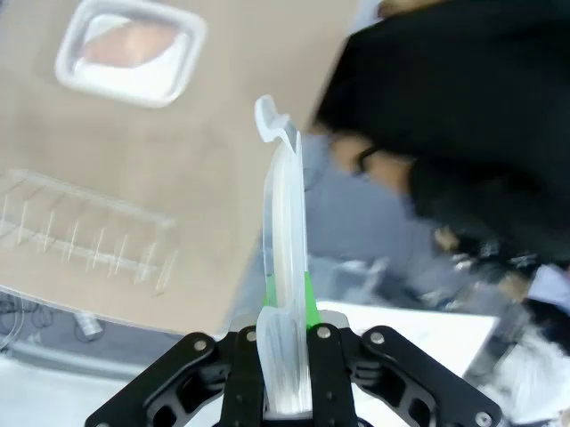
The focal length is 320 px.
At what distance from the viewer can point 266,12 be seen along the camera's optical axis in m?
0.46

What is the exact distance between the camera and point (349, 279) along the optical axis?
181.1 centimetres

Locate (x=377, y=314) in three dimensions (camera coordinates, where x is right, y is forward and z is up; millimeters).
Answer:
(250, 836, -253)

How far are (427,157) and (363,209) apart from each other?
1293 mm

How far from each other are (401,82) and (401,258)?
173.1 centimetres

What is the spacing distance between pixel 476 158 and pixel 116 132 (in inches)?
21.39

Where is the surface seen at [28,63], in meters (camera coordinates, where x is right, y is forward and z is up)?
(-0.386, 0.336, 0.238)

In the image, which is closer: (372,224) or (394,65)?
(394,65)

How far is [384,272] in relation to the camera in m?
2.03

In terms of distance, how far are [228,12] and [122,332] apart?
1471 millimetres

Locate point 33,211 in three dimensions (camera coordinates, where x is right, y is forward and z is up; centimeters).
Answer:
(-39.6, 40.4, 1.6)

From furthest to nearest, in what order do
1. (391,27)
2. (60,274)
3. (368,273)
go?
(368,273) > (391,27) > (60,274)

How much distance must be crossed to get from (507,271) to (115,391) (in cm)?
246.7

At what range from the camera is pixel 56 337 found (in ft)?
4.03

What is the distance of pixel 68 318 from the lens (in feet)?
4.07

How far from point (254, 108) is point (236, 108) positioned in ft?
0.10

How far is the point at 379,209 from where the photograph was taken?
6.054 feet

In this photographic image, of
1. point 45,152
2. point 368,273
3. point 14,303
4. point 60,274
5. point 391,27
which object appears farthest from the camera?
point 368,273

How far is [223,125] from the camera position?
0.50m

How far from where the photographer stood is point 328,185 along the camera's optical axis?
164.4 centimetres

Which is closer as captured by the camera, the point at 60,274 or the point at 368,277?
the point at 60,274

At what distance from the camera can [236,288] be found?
0.60 m

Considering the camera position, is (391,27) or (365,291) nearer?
(391,27)
